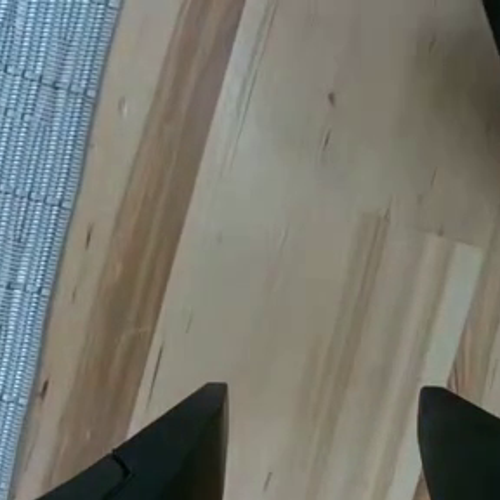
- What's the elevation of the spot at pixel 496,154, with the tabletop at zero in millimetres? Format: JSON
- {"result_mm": 0}
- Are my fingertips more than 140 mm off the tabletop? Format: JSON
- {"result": false}
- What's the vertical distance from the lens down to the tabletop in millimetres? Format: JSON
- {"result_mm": 164}
